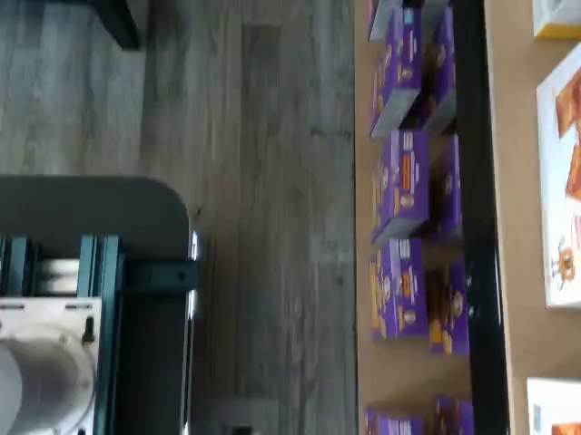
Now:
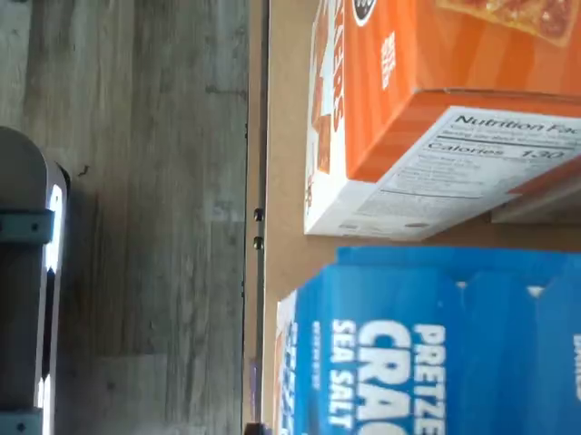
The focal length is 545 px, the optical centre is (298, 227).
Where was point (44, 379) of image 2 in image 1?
[184, 426]
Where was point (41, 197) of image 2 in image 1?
[184, 245]
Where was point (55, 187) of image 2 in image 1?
[194, 235]
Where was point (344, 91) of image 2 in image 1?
out of view
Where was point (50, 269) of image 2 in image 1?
[189, 315]
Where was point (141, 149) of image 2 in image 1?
[249, 191]
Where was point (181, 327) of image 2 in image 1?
[291, 369]
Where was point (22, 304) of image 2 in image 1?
[166, 352]
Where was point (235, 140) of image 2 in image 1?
[340, 181]
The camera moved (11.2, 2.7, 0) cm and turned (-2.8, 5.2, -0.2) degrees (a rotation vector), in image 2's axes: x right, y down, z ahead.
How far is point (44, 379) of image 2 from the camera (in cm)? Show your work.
Match in image 1: (184, 426)
Lens distortion: small
Without the rotation = (184, 426) rotated by (2.8, -5.2, 0.2) degrees = (133, 400)
Parallax in x = 133 - 44 = 89 px
Pixels from centre = 133 - 298 = -165 px
Depth = (focal length * move right - pixels from centre * move ahead) / parallax = (545 * 11.2 - (-165) * 0) / 89 = (6104 - 0) / 89 = 6104 / 89 = 68.6 cm
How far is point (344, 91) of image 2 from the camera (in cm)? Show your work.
Match in image 1: out of view, so can't triangulate
Estimated depth ≈ 21.0 cm
